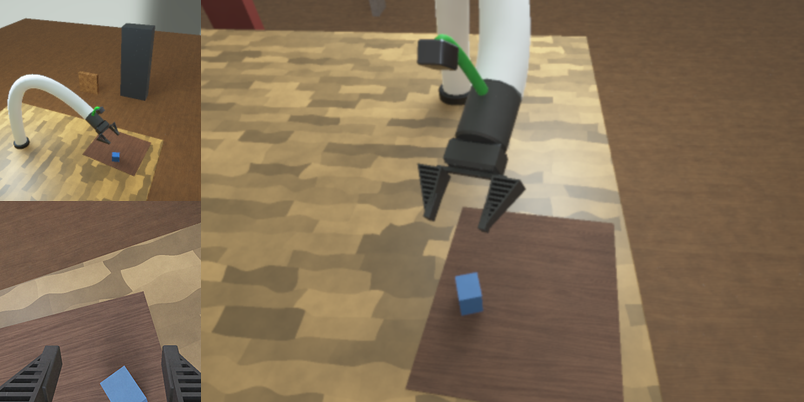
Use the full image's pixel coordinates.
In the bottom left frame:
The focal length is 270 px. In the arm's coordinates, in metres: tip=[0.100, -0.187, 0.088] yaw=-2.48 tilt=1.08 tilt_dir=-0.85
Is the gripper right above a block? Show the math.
Block: at (124, 392)
Going straight down, the gripper lands at: (131, 393)
Error right in the image ≈ -0.007 m
Error up in the image ≈ 0.001 m
Image right, in the arm's axes = (cos(yaw), sin(yaw)) = (cos(-2.48), sin(-2.48)) = (-0.789, -0.614)
Image up, in the arm's axes = (-sin(yaw), cos(yaw)) = (0.614, -0.789)
Move = error right × image right + error up × image up = -0.007 × (-0.789, -0.614) + 0.001 × (0.614, -0.789) = (0.006, 0.004) m
Target = tip + move = (0.100, -0.187) + (0.006, 0.004) = (0.106, -0.183) m
Distance to move = √(0.006² + 0.004²) = 0.007 m
Lined up (within 0.02 m)? 0.007 < 0.02, so yes
